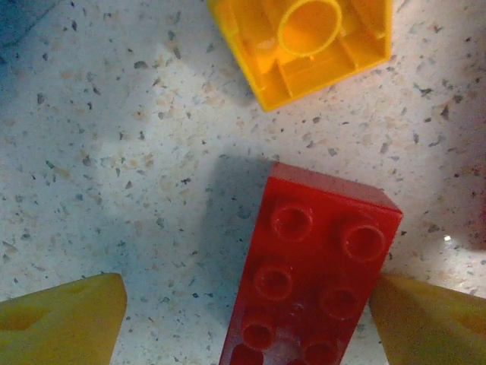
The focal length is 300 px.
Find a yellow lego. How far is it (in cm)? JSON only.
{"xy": [294, 47], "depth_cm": 6.4}
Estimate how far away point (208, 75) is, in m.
0.082
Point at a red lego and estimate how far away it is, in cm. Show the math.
Pixel: (326, 228)
Endpoints: (246, 262), (369, 295)
Span in the image = √((369 - 246)² + (295 - 262)²) = 127 px
True span ≈ 3.1 cm
Depth = focal length × true span / span in the image = 300 × 3.1 / 127 = 7.3 cm
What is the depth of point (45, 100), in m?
0.093
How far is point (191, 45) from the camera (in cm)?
8.1
